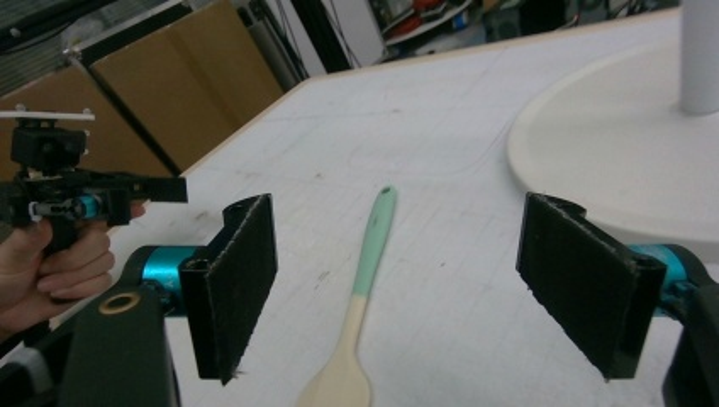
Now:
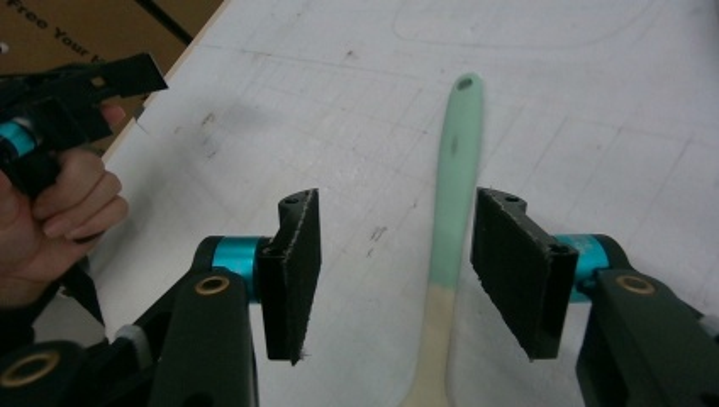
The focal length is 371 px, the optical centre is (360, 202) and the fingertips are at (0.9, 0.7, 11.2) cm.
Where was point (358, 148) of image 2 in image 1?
[316, 229]
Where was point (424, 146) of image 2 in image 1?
[359, 226]
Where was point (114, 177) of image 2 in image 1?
[112, 256]
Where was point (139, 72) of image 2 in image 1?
[172, 187]
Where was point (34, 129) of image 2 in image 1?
[102, 204]
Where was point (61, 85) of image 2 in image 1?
[117, 183]
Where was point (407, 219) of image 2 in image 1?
[344, 266]
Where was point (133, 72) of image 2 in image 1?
[167, 186]
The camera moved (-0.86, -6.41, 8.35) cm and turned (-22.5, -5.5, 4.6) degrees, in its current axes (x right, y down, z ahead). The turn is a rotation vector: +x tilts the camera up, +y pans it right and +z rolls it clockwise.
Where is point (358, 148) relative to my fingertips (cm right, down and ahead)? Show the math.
Same point in image 1: (316, 229)
Lens distortion: small
Without the rotation = (316, 229) rotated by (22.5, 5.5, -4.6) degrees = (347, 82)
Disparity in y = 82 - 148 = -66 px
Pixels from centre = 82 - 202 = -120 px
Depth = (focal length * move down - pixels from centre * move ahead) / disparity = (371 * (-6.41) - (-120) * 8.35) / (-66) = (-2378.11 - (-1002)) / (-66) = -1376.11 / (-66) = 20.9 cm
Right of the camera = (x - centre x) * depth / focal length = (358 - 360) * 20.9 / 371 = -0.1 cm
Down from the camera = (y - centre y) * depth / focal length = (148 - 202) * 20.9 / 371 = -3.0 cm
From the fingertips = (right, down, depth) - fingertips = (-0.1, -3.0, 20.9) - (0.9, 0.7, 11.2) = (-1.0, -3.7, 9.7) cm
Is that point where the fingertips would close? no
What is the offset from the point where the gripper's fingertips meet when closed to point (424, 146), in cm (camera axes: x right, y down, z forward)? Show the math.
Same point in image 1: (359, 226)
Lens distortion: small
Without the rotation = (359, 226) rotated by (22.5, 5.5, -4.6) degrees = (392, 74)
Disparity in y = 74 - 146 = -72 px
Pixels from centre = 74 - 202 = -128 px
Depth = (focal length * move down - pixels from centre * move ahead) / disparity = (371 * (-6.41) - (-128) * 8.35) / (-72) = (-2378.11 - (-1068.8)) / (-72) = -1309.31 / (-72) = 18.2 cm
Right of the camera = (x - centre x) * depth / focal length = (424 - 360) * 18.2 / 371 = 3.1 cm
Down from the camera = (y - centre y) * depth / focal length = (146 - 202) * 18.2 / 371 = -2.7 cm
From the fingertips = (right, down, depth) - fingertips = (3.1, -2.7, 18.2) - (0.9, 0.7, 11.2) = (2.2, -3.4, 7.0) cm
Is that point where the fingertips would close? no
